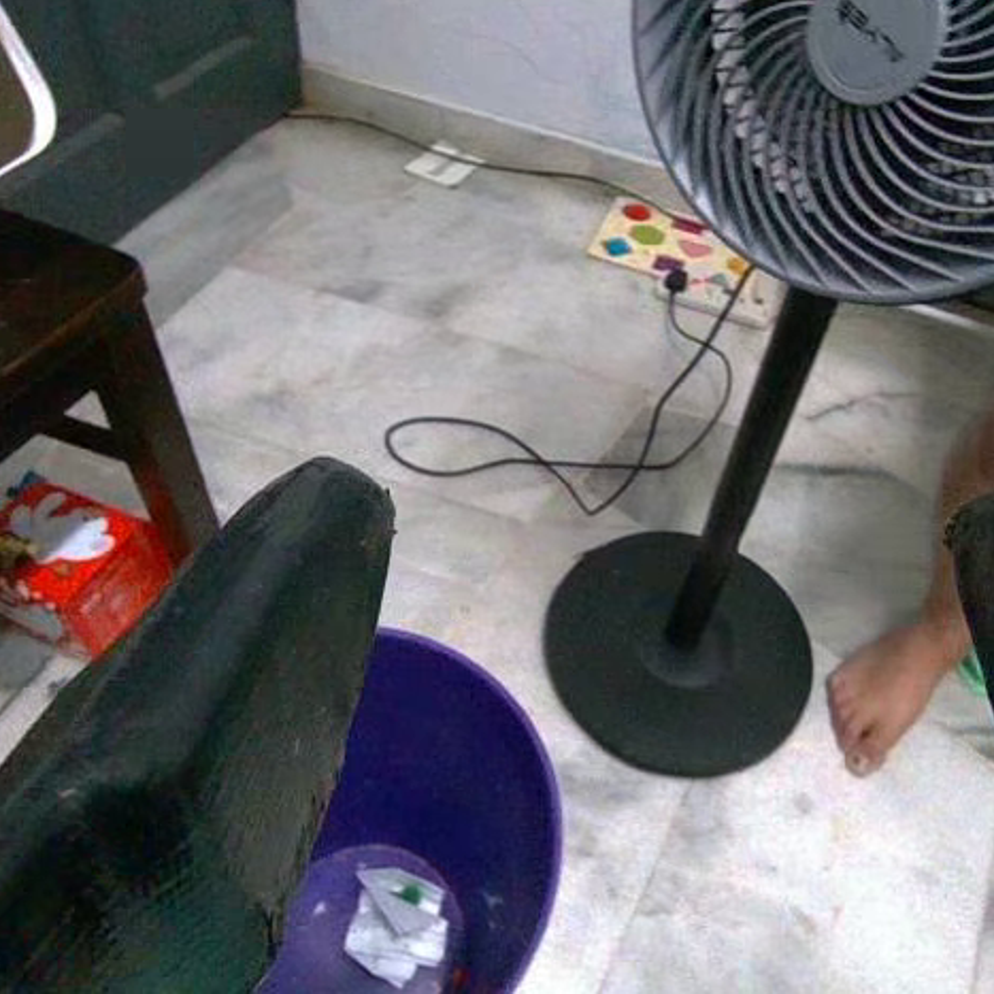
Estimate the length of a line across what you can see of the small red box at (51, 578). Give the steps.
Physical span ≈ 14.0 cm
Endpoints: (10, 620), (119, 511)
Apparent span = sqrt((119 - 10)^2 + (620 - 511)^2) = 154 px
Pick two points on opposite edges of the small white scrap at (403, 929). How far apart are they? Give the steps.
Physical span ≈ 8.1 cm
Endpoints: (351, 919), (447, 938)
Apparent span = sqrt((447 - 351)^2 + (938 - 919)^2) = 98 px
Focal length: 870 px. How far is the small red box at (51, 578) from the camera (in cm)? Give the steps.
Distance = focal length * physical span / apparent span = 870 * 14.0 / 154 = 79.1 cm
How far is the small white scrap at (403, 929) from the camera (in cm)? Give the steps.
Distance = focal length * physical span / apparent span = 870 * 8.1 / 98 = 71.9 cm
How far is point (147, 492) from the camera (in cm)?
74.8
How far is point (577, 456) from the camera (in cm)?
111.1
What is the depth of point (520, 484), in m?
1.071
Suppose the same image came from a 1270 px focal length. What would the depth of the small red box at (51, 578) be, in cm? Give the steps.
Distance = focal length * physical span / apparent span = 1270 * 14.0 / 154 = 115.5 cm
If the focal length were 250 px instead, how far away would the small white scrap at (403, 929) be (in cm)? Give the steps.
Distance = focal length * physical span / apparent span = 250 * 8.1 / 98 = 20.7 cm
